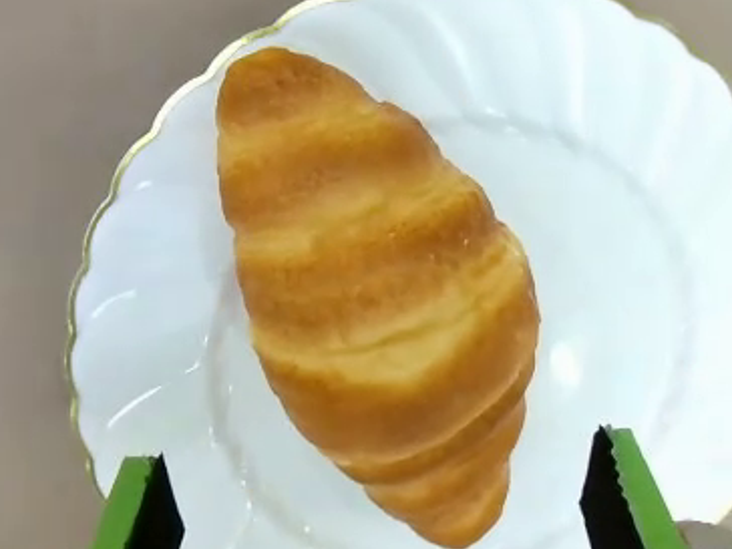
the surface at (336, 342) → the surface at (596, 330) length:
9.4 cm.
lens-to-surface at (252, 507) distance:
21.4 cm.
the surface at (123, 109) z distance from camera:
18.5 cm.
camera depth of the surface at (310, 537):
22.0 cm.
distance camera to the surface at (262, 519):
21.6 cm.
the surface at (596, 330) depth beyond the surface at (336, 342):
5.5 cm.
